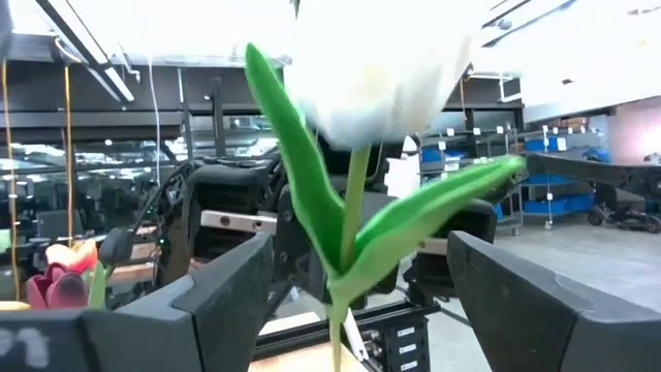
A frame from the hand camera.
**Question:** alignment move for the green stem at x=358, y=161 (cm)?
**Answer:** left 0.3, then up 3.0

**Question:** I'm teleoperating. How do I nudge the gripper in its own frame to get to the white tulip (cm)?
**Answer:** right 0.1, then up 5.8, then back 1.5

